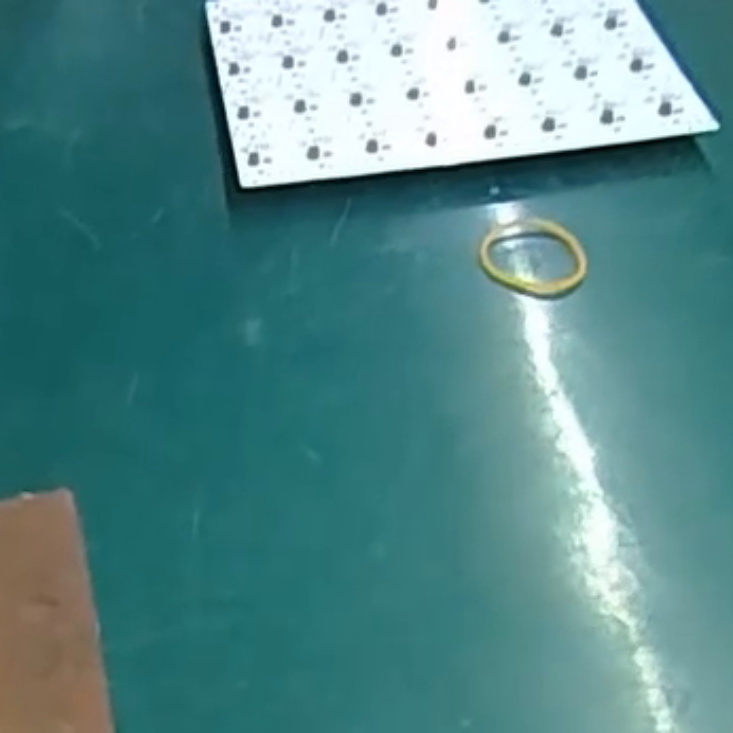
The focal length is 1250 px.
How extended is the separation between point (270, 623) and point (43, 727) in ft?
0.22

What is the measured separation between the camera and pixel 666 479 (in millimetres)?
351

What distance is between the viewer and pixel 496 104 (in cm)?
46.1

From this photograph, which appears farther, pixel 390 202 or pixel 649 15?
pixel 649 15

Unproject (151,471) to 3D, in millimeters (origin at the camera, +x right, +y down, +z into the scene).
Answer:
(-62, 30, 355)

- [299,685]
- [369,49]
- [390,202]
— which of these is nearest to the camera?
[299,685]

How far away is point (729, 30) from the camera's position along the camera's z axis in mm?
512

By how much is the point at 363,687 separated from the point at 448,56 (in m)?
0.27

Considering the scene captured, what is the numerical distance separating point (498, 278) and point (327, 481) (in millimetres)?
100

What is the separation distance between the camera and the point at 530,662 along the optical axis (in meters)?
0.31

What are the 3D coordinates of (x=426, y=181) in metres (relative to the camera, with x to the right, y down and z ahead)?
(0.021, -0.064, 0.438)

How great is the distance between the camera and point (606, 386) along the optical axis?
1.234ft

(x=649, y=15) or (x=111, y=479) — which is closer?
(x=111, y=479)

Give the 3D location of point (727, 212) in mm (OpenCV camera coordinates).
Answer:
(121, -51, 434)

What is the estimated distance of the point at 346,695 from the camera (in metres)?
0.30

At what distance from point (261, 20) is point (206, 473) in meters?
0.23

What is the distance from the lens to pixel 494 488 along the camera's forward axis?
35.1cm

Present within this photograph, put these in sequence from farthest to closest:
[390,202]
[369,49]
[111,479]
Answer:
[369,49] > [390,202] > [111,479]

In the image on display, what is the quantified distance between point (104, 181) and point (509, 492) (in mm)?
192

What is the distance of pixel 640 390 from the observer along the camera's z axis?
0.38 m

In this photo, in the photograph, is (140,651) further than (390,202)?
No

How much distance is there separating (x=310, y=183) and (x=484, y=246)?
6.4 cm

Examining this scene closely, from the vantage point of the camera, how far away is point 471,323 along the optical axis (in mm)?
391
